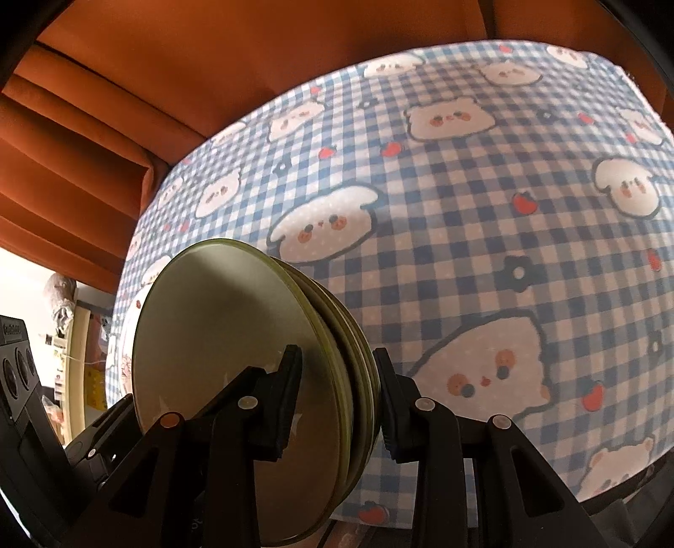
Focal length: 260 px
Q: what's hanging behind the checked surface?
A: an orange-brown curtain is hanging behind it.
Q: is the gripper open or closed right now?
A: it's partly open, with its fingers on either side of the stack of plates.
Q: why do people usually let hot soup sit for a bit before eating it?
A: so it cools down enough not to burn their mouth.
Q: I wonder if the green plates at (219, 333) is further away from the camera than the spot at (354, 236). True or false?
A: false
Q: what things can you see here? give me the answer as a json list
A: ["stack of greenish plates", "blue and white checked cloth with cartoon animal faces", "orange-brown curtain", "black gripper"]
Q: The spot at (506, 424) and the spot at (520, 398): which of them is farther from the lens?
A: the spot at (520, 398)
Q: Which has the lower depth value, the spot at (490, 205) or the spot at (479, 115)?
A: the spot at (490, 205)
